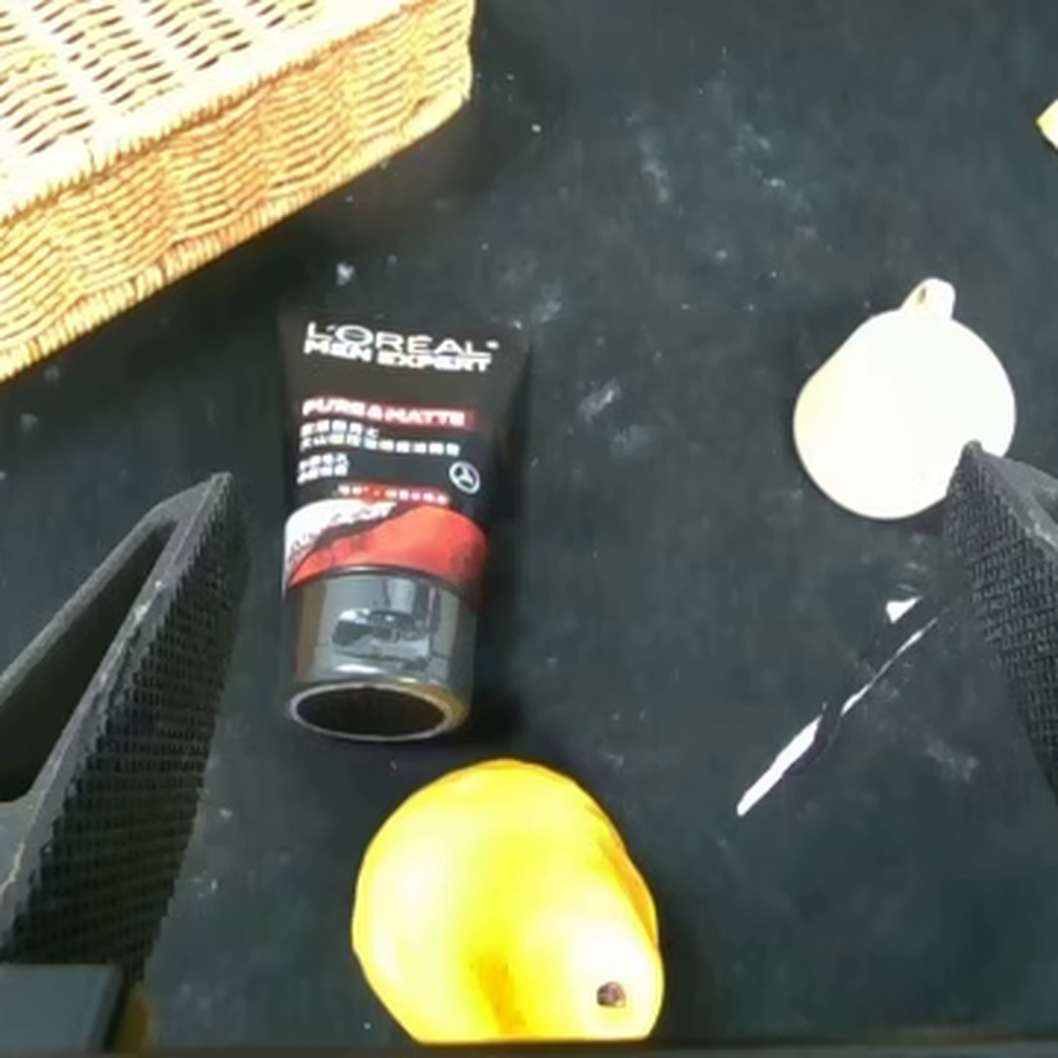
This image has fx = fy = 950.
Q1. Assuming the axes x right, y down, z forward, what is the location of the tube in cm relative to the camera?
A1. (-3.3, -3.7, 26.9)

